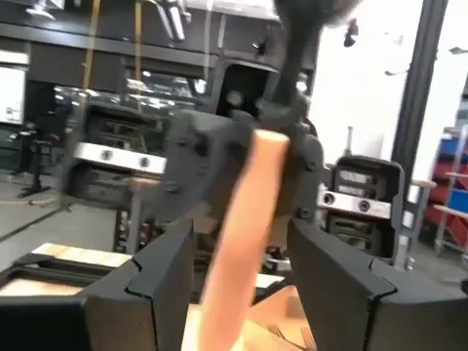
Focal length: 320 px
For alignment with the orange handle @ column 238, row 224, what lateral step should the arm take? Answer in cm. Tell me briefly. 0.1 cm left or so.
